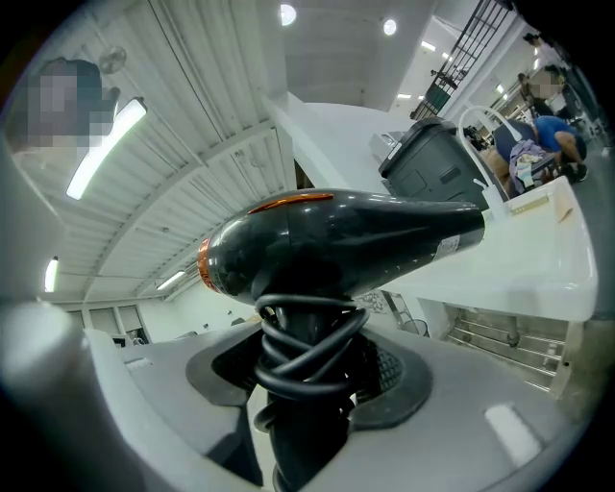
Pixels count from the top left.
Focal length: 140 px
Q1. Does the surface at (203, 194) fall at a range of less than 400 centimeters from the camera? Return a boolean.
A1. True

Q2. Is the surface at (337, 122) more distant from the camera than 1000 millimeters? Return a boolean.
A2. True

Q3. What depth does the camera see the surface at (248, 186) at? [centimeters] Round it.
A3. Approximately 261 centimeters

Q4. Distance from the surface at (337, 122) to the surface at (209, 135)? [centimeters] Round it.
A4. Approximately 182 centimeters

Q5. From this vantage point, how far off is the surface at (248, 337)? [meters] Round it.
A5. Approximately 0.07 meters

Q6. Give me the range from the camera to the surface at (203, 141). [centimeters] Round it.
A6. Approximately 134 centimeters

